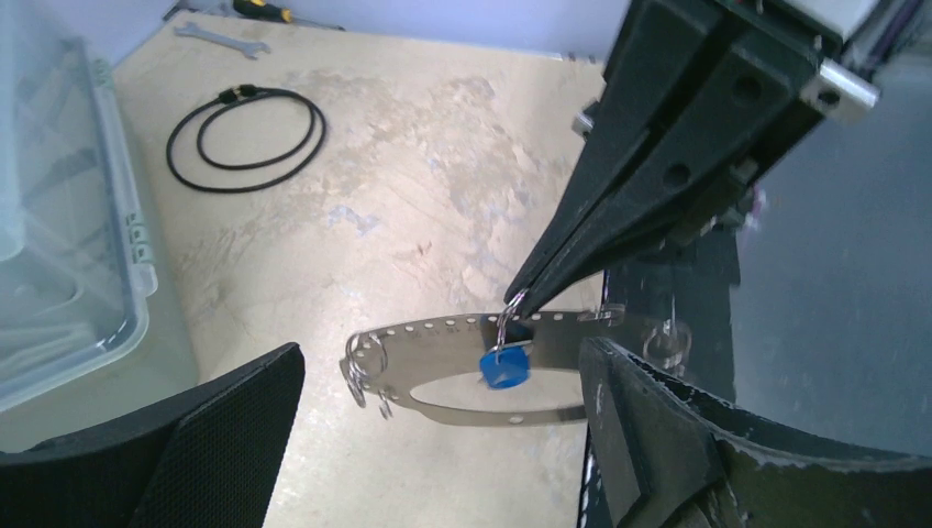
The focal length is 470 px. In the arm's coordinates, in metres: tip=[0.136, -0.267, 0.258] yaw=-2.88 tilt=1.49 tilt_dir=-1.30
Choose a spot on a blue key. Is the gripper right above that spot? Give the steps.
Blue key: pixel (506, 369)
Spot straight below the gripper: (470, 502)
Error right in the picture ~ 0.021 m
Error up in the picture ~ 0.019 m
Picture right, in the arm's axes = (cos(yaw), sin(yaw)) = (cos(-2.88), sin(-2.88)) = (-0.966, -0.259)
Picture up, in the arm's axes = (-sin(yaw), cos(yaw)) = (0.259, -0.966)
Move = error right * picture right + error up * picture up = 0.021 * (-0.966, -0.259) + 0.019 * (0.259, -0.966) = (-0.015, -0.024) m
Target = tip + move = (0.136, -0.267) + (-0.015, -0.024) = (0.121, -0.291) m
Length of the move = sqrt((-0.015)**2 + (-0.024)**2) = 0.028 m
Lined up (within 0.02 m)? 0.028 >= 0.02, so no
